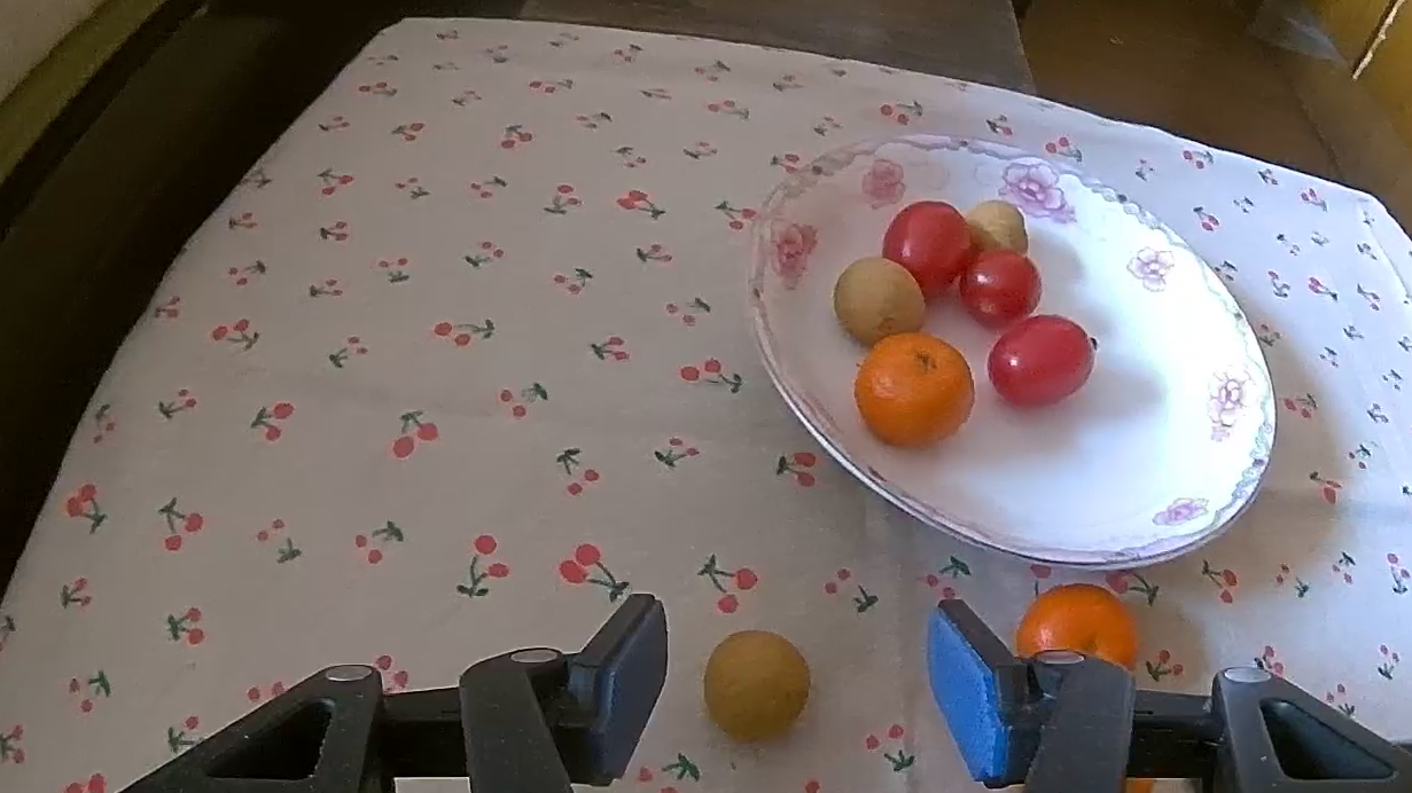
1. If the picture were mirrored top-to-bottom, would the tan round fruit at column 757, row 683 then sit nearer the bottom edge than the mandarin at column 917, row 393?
No.
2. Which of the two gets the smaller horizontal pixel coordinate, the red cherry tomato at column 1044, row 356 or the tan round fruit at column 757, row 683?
The tan round fruit.
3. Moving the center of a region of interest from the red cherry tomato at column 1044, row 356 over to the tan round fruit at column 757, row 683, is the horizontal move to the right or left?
Left.
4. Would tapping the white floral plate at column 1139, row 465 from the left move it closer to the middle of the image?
No.
